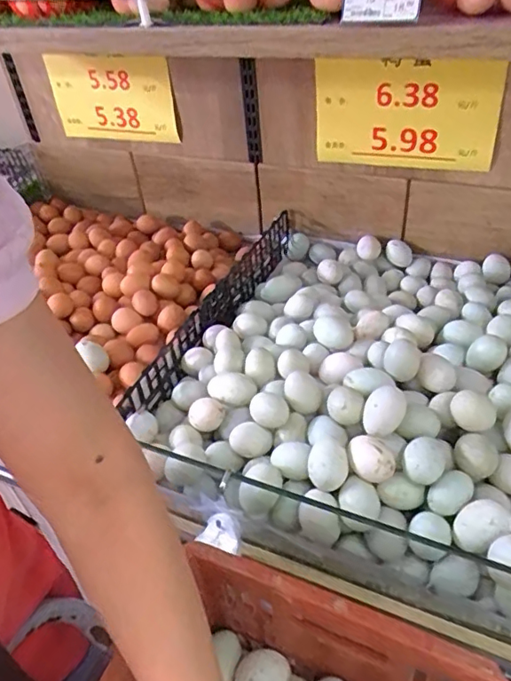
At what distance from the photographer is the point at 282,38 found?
0.545 metres

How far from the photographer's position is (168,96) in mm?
966

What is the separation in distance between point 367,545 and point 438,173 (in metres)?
0.632

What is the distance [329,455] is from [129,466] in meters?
0.309

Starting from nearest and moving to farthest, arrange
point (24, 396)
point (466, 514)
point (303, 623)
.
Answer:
point (24, 396)
point (303, 623)
point (466, 514)

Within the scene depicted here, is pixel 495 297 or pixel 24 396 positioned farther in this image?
pixel 495 297

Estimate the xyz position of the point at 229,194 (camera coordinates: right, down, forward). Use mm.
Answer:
(-53, -297, 1088)

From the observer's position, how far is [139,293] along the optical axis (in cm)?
89.3

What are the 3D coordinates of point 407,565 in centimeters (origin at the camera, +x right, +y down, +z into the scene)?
(16.1, 23.8, 57.6)

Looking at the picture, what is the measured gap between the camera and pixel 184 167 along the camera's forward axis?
1.075 m

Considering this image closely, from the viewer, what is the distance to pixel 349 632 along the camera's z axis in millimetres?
454

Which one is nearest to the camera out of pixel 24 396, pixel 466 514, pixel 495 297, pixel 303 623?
pixel 24 396

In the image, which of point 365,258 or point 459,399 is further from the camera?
point 365,258

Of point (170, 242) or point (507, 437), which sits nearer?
point (507, 437)

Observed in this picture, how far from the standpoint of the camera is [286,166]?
99.9 cm

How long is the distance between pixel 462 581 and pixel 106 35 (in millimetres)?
740

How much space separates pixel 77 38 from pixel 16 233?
0.545m

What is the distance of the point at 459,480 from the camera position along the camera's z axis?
1.924 feet

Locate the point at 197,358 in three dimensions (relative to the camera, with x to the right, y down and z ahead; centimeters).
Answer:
(-8.6, 2.6, 79.5)

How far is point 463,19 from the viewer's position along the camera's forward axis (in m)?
0.492

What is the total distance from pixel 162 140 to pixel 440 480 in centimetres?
80.2

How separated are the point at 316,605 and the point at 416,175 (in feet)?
2.396

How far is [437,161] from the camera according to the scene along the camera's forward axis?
893 mm
